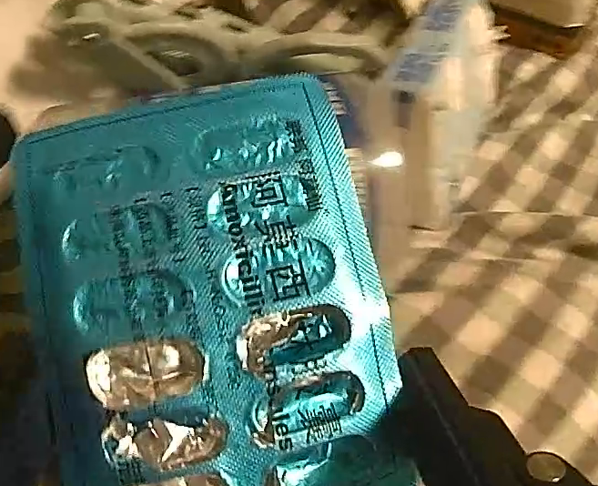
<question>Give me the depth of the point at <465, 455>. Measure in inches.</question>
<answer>The z-distance from the camera to the point at <465, 455> is 3.2 inches.</answer>
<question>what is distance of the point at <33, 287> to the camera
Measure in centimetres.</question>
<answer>From where the picture was taken, the point at <33, 287> is about 9.8 centimetres away.</answer>
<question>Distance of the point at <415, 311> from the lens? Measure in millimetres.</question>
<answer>From the viewpoint of this photo, the point at <415, 311> is 138 millimetres away.</answer>
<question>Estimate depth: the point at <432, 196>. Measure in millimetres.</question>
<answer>The range from the camera to the point at <432, 196> is 162 millimetres.</answer>
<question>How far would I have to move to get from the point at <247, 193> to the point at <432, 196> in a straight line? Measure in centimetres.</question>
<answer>The direct distance between the point at <247, 193> and the point at <432, 196> works out to 7.4 centimetres.</answer>
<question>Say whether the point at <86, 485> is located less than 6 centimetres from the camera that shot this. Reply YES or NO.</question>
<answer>NO</answer>
